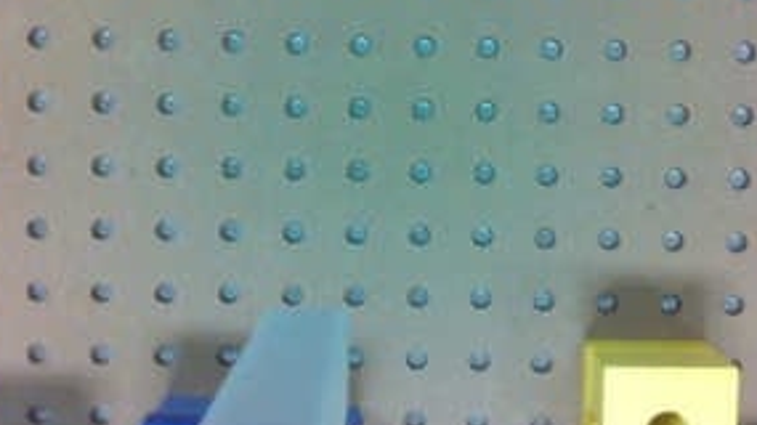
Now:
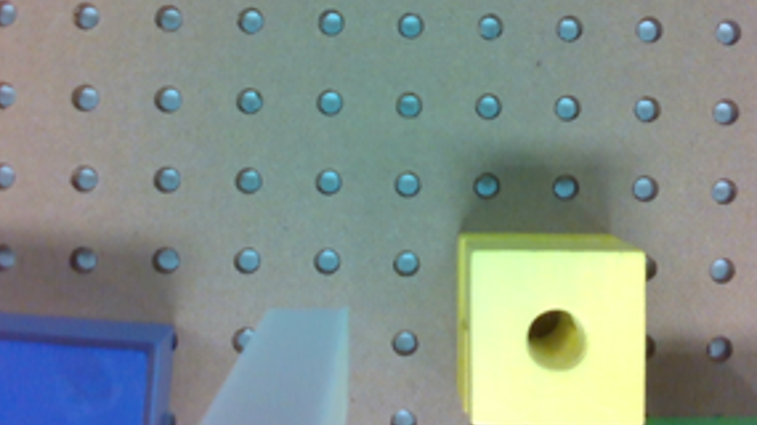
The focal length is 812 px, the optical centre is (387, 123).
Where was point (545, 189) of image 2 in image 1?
[654, 305]
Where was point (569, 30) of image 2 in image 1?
[675, 178]
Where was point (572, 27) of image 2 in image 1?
[677, 176]
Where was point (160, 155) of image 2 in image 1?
[350, 276]
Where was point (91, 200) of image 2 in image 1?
[297, 311]
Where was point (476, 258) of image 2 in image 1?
[608, 373]
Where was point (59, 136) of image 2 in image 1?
[272, 262]
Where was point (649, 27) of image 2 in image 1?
[739, 176]
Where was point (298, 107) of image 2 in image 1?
[457, 239]
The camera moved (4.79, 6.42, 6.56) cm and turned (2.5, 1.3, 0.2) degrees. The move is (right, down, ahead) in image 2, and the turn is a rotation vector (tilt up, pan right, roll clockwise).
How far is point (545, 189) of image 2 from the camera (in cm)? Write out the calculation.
Match in image 1: (654, 305)
Lens distortion: small
Corrected for the turn = (654, 305) rotated by (-2.5, -1.3, -0.2) degrees = (637, 340)
Parallax in y = 340 - 189 = 151 px
Pixels from centre = 340 - 123 = 217 px
Depth = (focal length * move down - pixels from centre * move ahead) / parallax = (812 * 6.42 - 217 * 6.56) / 151 = (5213.04 - 1423.52) / 151 = 3789.52 / 151 = 25.1 cm
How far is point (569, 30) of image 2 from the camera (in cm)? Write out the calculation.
Match in image 1: (675, 178)
Lens distortion: small
Corrected for the turn = (675, 178) rotated by (-2.5, -1.3, -0.2) degrees = (656, 212)
Parallax in y = 212 - 30 = 182 px
Pixels from centre = 212 - 123 = 89 px
Depth = (focal length * move down - pixels from centre * move ahead) / parallax = (812 * 6.42 - 89 * 6.56) / 182 = (5213.04 - 583.84) / 182 = 4629.2 / 182 = 25.4 cm
